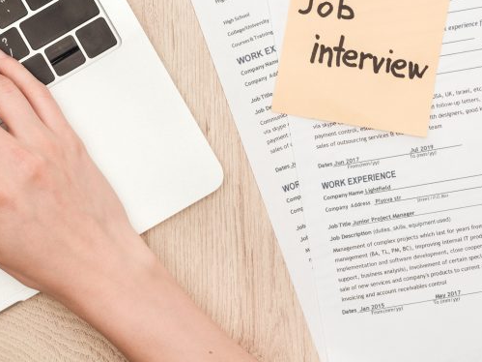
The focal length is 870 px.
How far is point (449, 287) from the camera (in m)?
0.45
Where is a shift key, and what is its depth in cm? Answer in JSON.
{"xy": [60, 18], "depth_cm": 43.2}
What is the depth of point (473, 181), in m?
0.45
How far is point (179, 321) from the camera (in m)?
0.43
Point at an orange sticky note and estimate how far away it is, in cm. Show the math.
Pixel: (361, 47)
Opposite edges: (280, 67), (442, 29)
Size in the image = √((442 − 280)² + (67 − 29)²) = 166 px
Actual size ≈ 8.7 cm
Depth = focal length × actual size ÷ size in the image = 870 × 8.7 ÷ 166 = 45.6 cm
